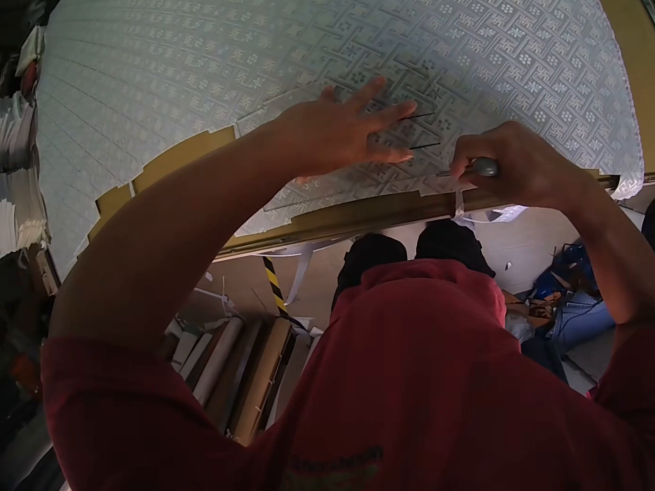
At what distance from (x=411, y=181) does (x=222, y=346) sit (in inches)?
58.79

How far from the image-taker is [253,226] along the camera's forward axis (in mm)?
425

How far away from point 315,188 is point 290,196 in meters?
0.038

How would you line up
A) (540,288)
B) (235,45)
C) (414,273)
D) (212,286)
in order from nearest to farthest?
1. (235,45)
2. (414,273)
3. (540,288)
4. (212,286)

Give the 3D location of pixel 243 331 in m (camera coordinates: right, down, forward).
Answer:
(-0.497, 0.493, 1.577)

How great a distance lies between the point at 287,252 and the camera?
58.6 cm

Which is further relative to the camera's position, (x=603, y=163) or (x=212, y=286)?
(x=212, y=286)

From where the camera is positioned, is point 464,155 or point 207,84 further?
point 207,84

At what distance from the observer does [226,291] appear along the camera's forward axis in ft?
5.483

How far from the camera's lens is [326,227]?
0.408 metres

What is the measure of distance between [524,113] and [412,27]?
0.187 metres

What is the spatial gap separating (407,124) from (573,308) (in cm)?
125.3

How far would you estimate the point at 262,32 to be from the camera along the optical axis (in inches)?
13.06

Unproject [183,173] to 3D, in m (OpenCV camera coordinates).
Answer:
(-0.096, -0.046, 0.169)

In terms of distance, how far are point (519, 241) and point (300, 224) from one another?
1.197 meters

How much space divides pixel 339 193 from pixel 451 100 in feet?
0.632

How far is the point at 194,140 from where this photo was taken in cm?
41.2

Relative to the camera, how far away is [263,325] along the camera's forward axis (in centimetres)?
158.1

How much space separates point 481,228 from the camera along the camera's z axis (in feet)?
3.802

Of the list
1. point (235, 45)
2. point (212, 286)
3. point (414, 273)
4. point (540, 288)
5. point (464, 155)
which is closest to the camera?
point (464, 155)

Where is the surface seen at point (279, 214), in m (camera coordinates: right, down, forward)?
(-0.069, -0.044, 0.407)

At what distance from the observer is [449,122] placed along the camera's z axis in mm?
313
